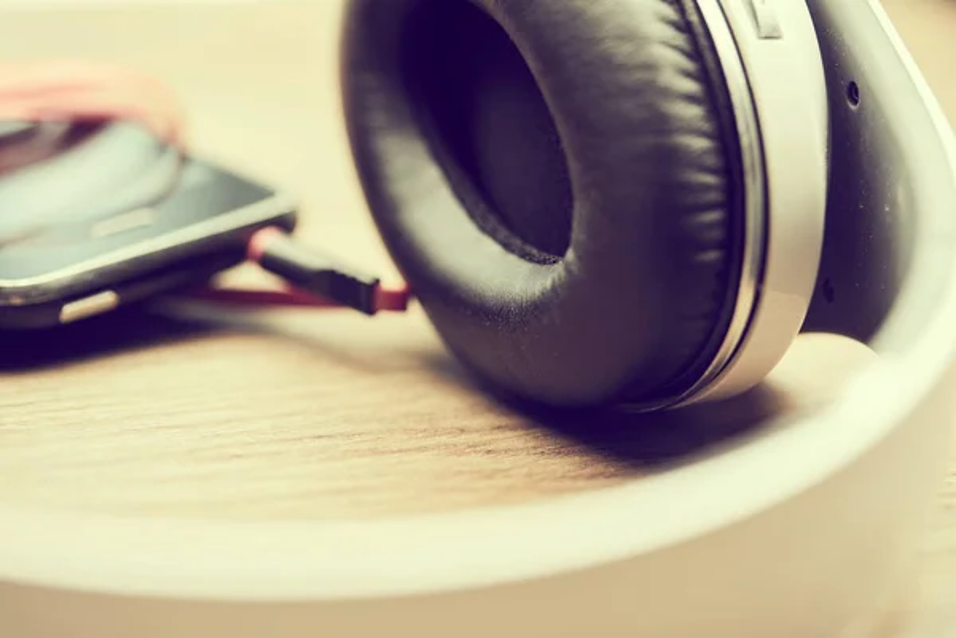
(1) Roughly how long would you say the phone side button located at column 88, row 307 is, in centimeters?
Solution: 1 centimeter.
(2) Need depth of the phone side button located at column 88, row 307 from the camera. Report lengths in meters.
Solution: 0.27 meters.
